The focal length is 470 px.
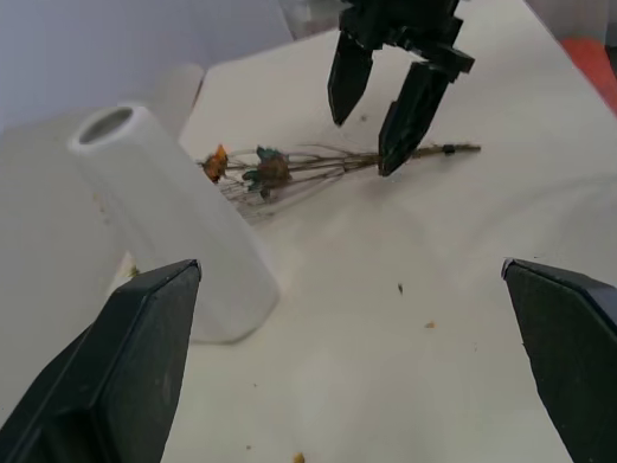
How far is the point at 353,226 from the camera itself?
1.127 ft

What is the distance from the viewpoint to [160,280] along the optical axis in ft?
0.276

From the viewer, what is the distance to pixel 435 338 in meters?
0.255

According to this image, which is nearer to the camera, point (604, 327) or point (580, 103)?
point (604, 327)

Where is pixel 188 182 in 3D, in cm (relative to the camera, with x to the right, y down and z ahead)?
(-6.4, -2.6, 25.1)

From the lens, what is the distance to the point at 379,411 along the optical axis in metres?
0.236

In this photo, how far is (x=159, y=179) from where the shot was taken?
23.8cm

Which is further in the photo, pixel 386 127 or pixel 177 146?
pixel 386 127

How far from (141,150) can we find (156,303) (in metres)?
0.170

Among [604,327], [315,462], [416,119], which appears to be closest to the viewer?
[604,327]

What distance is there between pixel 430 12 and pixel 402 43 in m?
0.023

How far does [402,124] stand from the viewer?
298mm

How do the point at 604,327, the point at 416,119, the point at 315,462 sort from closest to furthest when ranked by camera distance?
the point at 604,327
the point at 315,462
the point at 416,119

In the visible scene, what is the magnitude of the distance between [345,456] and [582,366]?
17.7 cm

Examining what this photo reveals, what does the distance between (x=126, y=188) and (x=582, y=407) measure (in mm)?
214

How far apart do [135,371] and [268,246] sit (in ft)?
0.960

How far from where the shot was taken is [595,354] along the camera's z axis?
0.237 ft

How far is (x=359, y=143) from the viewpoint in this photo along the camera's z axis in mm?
414

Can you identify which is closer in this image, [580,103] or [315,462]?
[315,462]

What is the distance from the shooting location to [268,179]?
389 mm

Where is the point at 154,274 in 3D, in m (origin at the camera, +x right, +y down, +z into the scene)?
(-0.029, 0.008, 0.089)

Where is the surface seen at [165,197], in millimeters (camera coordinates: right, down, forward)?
(-74, -18, 242)
